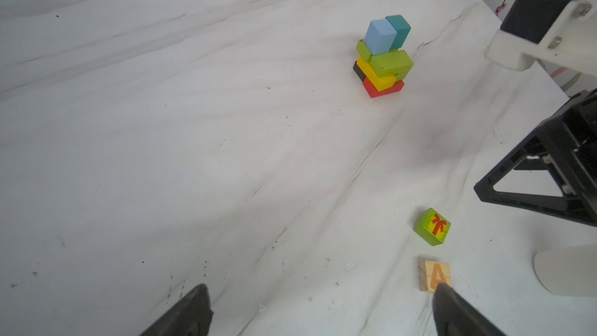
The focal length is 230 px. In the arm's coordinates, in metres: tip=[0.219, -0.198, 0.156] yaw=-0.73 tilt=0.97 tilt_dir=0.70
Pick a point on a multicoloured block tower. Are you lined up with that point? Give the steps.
Multicoloured block tower: at (383, 56)
Going straight down, the gripper lands at: (289, 299)
Offset right in the picture ~ 0.115 m
Offset up in the picture ~ 0.292 m
Picture right, in the arm's axes = (cos(yaw), sin(yaw)) = (cos(-0.73), sin(-0.73)) = (0.745, -0.667)
Picture up, in the arm's axes = (-sin(yaw), cos(yaw)) = (0.667, 0.745)
Move = offset right * picture right + offset up * picture up = 0.115 * (0.745, -0.667) + 0.292 * (0.667, 0.745) = (0.280, 0.141) m
Target = tip + move = (0.219, -0.198) + (0.280, 0.141) = (0.499, -0.057) m
Distance to move = sqrt(0.280**2 + 0.141**2) = 0.313 m
Lined up (within 0.02 m)? 0.313 >= 0.02, so no
